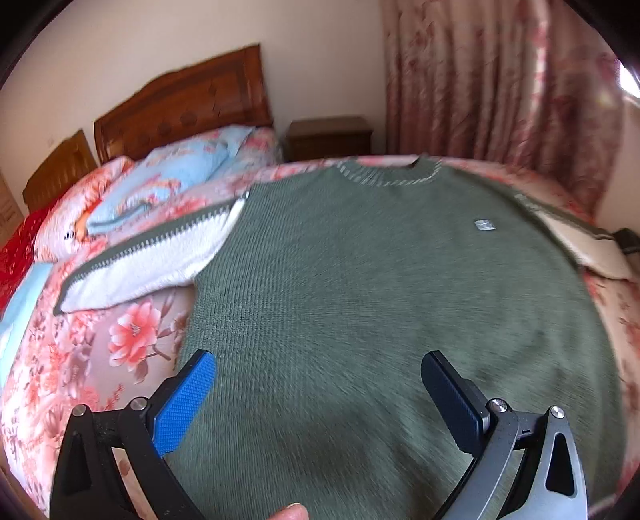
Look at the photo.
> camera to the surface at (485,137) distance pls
Approx. 43.8 cm.
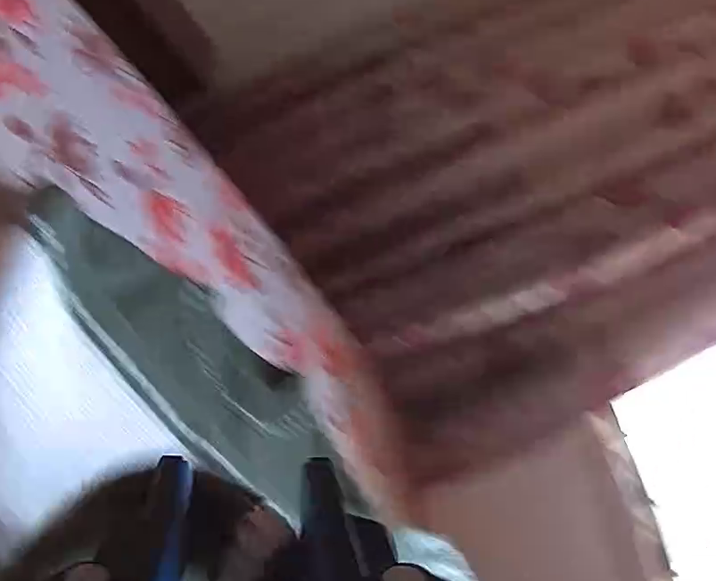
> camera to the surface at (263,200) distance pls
Approx. 119.4 cm.
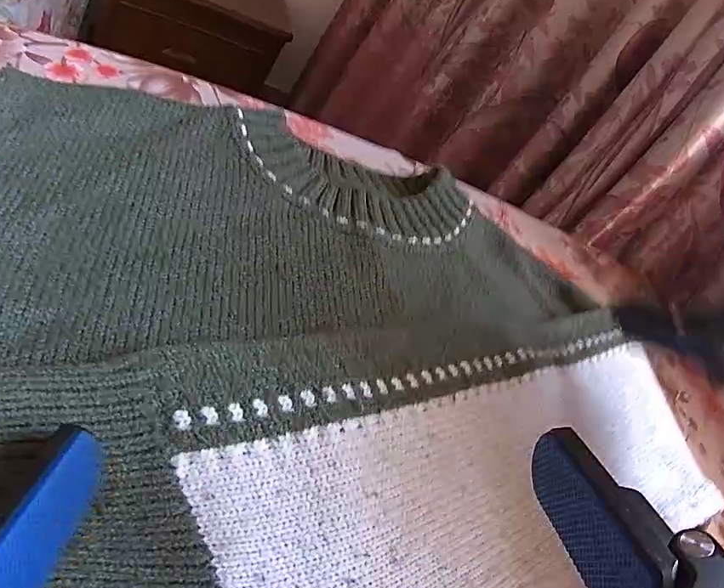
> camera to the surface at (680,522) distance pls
Approx. 21.5 cm.
